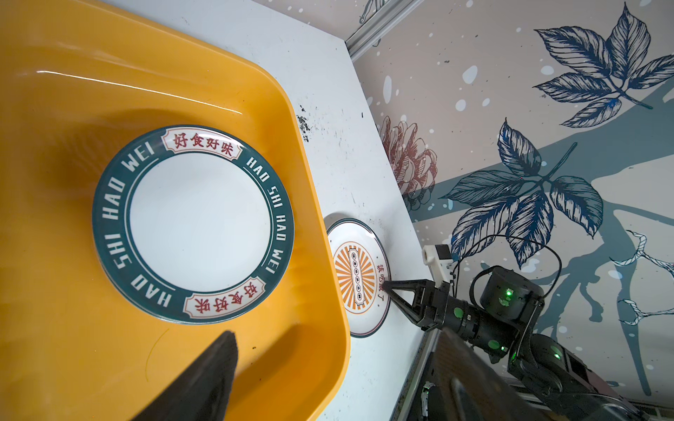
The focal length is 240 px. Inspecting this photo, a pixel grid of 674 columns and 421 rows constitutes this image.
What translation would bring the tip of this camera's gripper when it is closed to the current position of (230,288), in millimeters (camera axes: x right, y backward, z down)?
(-104, -138, 26)

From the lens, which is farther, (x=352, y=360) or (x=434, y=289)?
(x=434, y=289)

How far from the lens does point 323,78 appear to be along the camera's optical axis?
508 millimetres

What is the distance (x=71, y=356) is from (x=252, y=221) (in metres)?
0.17

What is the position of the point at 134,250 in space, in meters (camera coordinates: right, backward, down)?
(-0.157, -0.185, 0.033)

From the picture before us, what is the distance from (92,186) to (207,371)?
217 millimetres

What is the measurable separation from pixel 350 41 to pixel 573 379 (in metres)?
0.78

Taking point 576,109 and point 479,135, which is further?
point 479,135

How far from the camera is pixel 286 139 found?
305 mm

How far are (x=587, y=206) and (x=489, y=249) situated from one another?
204mm

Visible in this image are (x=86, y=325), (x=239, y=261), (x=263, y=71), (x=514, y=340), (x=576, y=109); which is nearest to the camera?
(x=86, y=325)

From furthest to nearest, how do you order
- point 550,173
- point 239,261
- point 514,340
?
point 550,173 → point 514,340 → point 239,261

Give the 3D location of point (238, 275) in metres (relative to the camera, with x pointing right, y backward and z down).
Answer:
(-0.100, -0.245, 0.068)

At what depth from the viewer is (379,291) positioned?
44.4 cm

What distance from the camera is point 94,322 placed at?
0.592 feet

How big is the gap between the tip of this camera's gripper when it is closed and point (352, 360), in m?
0.32

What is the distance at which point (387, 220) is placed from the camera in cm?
55.6

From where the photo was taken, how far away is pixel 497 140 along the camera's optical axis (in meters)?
0.54

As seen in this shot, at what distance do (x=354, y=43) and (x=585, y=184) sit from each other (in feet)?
2.04

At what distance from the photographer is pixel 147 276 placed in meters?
0.19

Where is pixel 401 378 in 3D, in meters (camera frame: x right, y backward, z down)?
(0.124, -0.445, 0.305)

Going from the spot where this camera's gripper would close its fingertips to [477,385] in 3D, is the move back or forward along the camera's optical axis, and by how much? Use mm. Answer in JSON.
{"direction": "back", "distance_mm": 26}

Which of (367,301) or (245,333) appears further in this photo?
(367,301)

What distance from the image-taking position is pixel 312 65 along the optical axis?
0.49m

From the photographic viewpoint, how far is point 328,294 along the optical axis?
0.29m

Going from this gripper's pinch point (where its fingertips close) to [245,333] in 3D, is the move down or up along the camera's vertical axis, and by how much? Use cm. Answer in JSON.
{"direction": "down", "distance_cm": 8.1}

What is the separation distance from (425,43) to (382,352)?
0.65 meters
